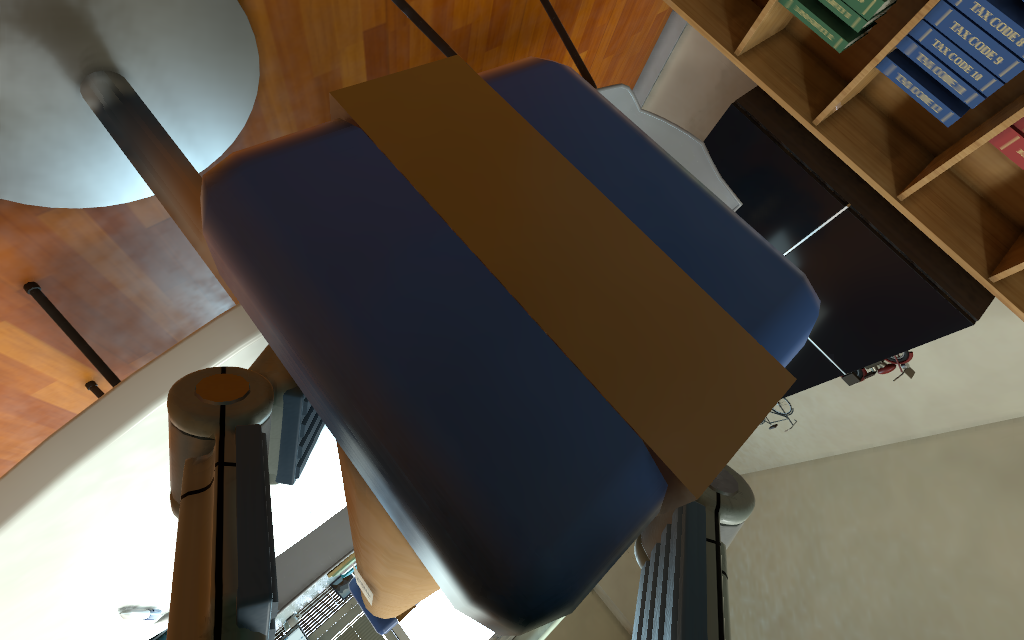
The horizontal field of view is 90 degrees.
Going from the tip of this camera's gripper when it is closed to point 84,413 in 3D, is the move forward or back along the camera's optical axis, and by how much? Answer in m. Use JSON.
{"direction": "forward", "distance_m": 0.141}

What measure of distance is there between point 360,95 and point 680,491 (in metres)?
0.068

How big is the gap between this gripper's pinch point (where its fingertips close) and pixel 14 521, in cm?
29.3

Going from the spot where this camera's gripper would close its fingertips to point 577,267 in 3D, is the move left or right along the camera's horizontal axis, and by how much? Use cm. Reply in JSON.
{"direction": "right", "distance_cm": 1.7}

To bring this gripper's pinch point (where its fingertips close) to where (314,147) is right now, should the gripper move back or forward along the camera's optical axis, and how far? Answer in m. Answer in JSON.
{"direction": "back", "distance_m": 0.058}

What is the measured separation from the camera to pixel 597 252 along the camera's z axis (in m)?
0.070

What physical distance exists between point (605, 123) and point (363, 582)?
0.955ft

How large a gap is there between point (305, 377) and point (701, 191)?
0.215 ft

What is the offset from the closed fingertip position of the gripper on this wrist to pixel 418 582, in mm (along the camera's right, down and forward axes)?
(-24, 77, 54)

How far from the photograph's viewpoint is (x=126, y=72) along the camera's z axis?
83.9cm

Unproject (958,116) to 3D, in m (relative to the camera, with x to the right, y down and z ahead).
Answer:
(1.144, -0.521, 1.319)

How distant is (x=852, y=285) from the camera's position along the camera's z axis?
67.06 inches

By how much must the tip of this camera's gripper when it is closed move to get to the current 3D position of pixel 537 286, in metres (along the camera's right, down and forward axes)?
(0.012, -0.019, -0.061)

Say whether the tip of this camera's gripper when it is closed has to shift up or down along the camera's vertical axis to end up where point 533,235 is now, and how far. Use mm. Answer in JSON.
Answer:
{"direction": "up", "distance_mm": 26}

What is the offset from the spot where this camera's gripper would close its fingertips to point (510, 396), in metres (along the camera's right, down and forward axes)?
(0.009, -0.006, -0.070)

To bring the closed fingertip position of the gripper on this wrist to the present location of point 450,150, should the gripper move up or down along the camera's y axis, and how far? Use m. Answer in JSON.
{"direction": "up", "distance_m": 0.039}

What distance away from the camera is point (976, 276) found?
4.801ft

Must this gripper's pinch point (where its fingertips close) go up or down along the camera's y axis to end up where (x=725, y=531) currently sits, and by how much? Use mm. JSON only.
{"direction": "down", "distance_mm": 23}

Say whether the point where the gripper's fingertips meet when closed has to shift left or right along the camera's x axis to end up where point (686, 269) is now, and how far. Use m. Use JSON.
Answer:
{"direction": "right", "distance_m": 0.033}

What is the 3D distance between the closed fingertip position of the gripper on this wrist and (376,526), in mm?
43
